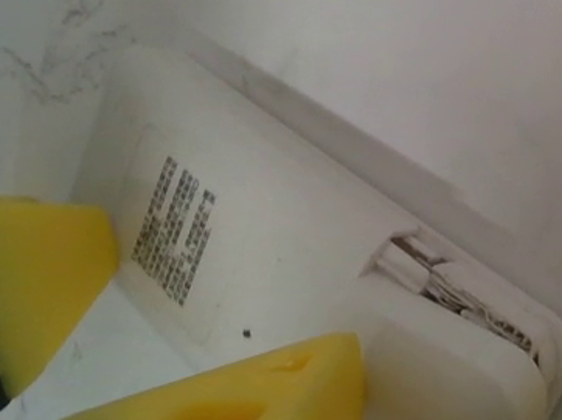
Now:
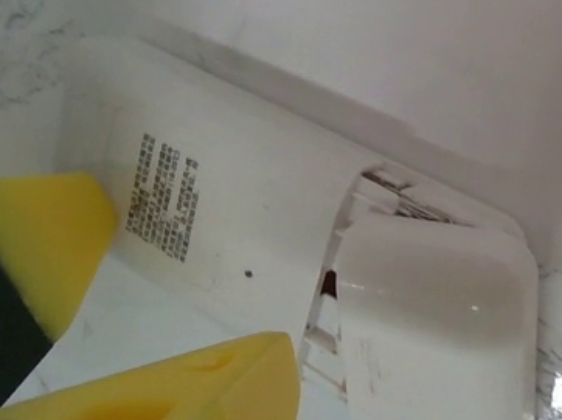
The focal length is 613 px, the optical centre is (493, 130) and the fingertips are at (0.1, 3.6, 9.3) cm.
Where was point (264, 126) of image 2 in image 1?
[293, 167]
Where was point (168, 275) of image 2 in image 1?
[164, 317]
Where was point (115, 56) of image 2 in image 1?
[157, 70]
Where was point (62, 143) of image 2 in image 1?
[89, 153]
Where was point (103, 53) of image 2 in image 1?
[145, 65]
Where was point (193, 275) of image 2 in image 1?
[189, 323]
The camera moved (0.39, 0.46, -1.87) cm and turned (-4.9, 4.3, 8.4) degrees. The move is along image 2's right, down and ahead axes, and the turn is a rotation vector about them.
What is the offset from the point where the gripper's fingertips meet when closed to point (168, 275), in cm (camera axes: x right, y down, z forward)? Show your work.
Match in image 1: (164, 317)
Lens distortion: small
Without the rotation = (164, 317) rotated by (4.9, -4.3, -8.4) degrees = (140, 317)
Shift in y = 317 - 275 = 42 px
Pixels from centre = 317 - 130 = 187 px
Depth = (focal length * move down - pixels from centre * move ahead) / shift = (613 * 0.46 - 187 * (-1.87)) / 42 = (281.98 - (-349.69)) / 42 = 631.67 / 42 = 15.0 cm
Right of the camera = (x - centre x) * depth / focal length = (168 - 493) * 15.0 / 613 = -8.0 cm
Down from the camera = (y - centre y) * depth / focal length = (275 - 130) * 15.0 / 613 = 3.5 cm
Offset = (right, down, depth) - fingertips = (-8.0, 3.5, 15.0) - (0.1, 3.6, 9.3) = (-8.1, -0.1, 5.7) cm
Is that point where the fingertips would close? no
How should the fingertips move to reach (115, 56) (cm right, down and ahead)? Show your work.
Match in image 1: (157, 70)
Lens distortion: small
Without the rotation = (157, 70) rotated by (4.9, -4.3, -8.4) degrees = (82, 69)
Shift in x = 82 - 115 = -33 px
Pixels from centre = 82 - 493 = -411 px
Depth = (focal length * move right - pixels from centre * move ahead) / shift = (613 * 0.39 - (-411) * (-1.87)) / (-33) = (239.07 - 768.57) / (-33) = -529.5 / (-33) = 16.0 cm
Right of the camera = (x - centre x) * depth / focal length = (115 - 493) * 16.0 / 613 = -9.9 cm
Down from the camera = (y - centre y) * depth / focal length = (56 - 130) * 16.0 / 613 = -1.9 cm
Offset = (right, down, depth) - fingertips = (-9.9, -1.9, 16.0) - (0.1, 3.6, 9.3) = (-10.0, -5.5, 6.7) cm
Is that point where the fingertips would close? no
